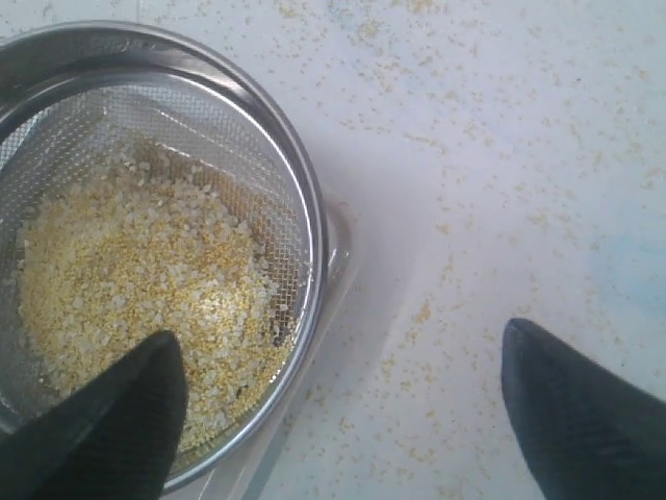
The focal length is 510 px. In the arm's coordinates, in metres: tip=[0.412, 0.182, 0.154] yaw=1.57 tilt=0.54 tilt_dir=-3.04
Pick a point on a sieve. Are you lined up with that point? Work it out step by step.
Sieve: at (94, 93)
Going straight down, the gripper lands at: (344, 345)
Offset right in the picture ~ -0.130 m
Offset up in the picture ~ 0.125 m
Picture right, in the arm's axes = (cos(yaw), sin(yaw)) = (cos(1.57), sin(1.57)) = (0.001, 1.000)
Picture up, in the arm's axes = (-sin(yaw), cos(yaw)) = (-1.000, 0.001)
Move = offset right * picture right + offset up * picture up = -0.130 * (0.001, 1.000) + 0.125 * (-1.000, 0.001) = (-0.125, -0.130) m
Goal = tip + move = (0.412, 0.182) + (-0.125, -0.130) = (0.287, 0.052) m
Length of the move = sqrt((-0.125)**2 + (-0.130)**2) = 0.180 m
Lined up (within 0.02 m)? 0.180 >= 0.02, so no
